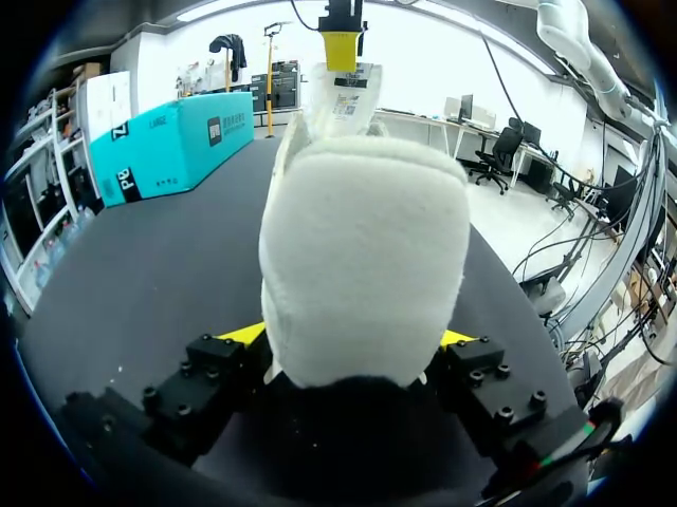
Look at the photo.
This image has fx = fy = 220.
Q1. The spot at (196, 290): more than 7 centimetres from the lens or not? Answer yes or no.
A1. yes

